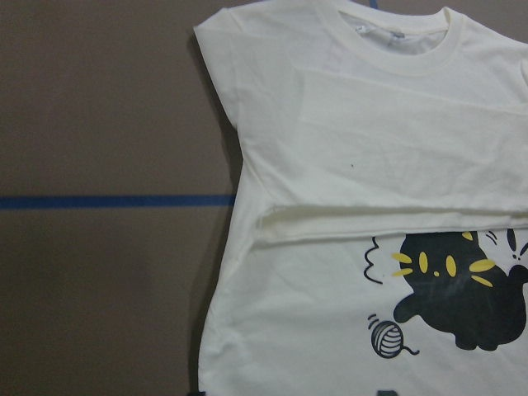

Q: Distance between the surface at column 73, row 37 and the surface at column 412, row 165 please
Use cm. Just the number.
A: 33.7
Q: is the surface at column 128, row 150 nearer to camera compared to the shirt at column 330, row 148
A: yes
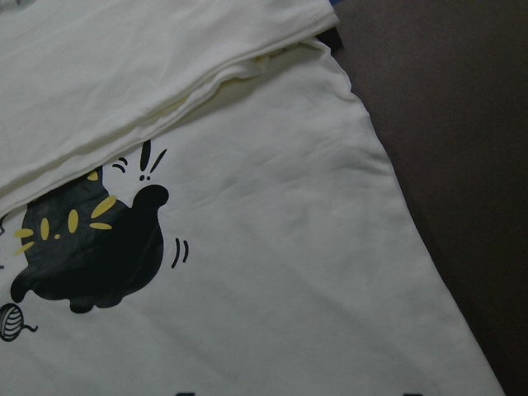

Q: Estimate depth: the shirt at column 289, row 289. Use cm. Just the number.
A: 24.2
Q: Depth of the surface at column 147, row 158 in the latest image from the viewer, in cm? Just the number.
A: 29.8
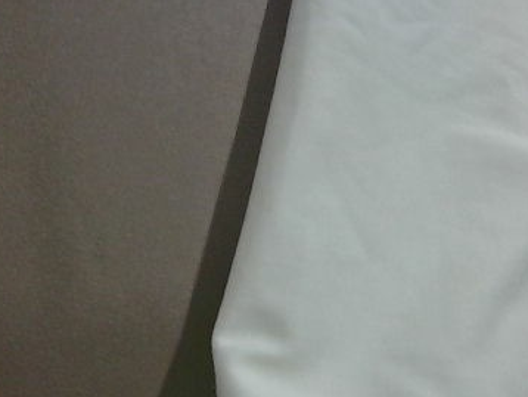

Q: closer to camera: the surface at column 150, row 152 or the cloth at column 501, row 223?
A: surface at column 150, row 152
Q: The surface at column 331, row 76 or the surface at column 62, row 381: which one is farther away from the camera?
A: surface at column 331, row 76
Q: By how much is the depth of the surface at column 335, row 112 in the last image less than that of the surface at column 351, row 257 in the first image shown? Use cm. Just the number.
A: 15.1
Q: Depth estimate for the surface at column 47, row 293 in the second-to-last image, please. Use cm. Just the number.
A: 30.1
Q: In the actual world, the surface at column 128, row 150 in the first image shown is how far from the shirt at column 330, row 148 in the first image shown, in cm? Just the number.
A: 18.3
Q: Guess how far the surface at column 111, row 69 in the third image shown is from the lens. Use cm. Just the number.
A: 16.6
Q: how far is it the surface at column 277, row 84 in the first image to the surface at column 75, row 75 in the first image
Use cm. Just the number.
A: 17.8
